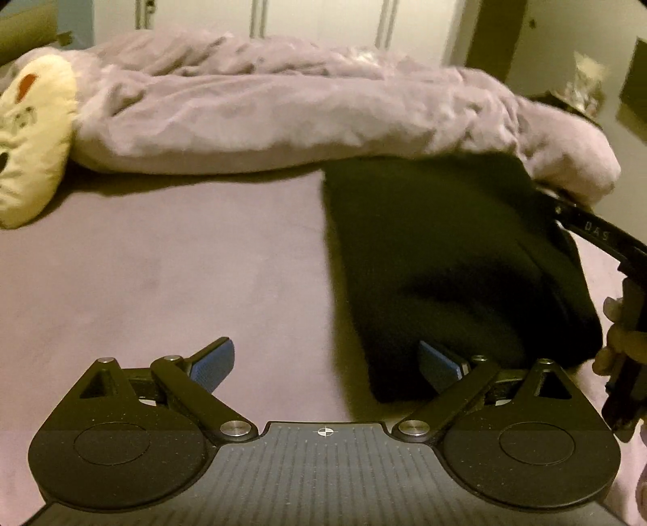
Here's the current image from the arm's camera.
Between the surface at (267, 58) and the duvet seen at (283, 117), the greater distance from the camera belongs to the surface at (267, 58).
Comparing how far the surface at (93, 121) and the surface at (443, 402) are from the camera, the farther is the surface at (93, 121).
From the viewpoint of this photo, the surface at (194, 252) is 29.8 centimetres away.
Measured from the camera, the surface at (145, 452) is 4.6 centimetres away.
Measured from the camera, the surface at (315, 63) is 64.0 centimetres away.
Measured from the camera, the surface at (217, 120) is 35.6 centimetres away.
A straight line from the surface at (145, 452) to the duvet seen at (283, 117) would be 41.6 centimetres long.
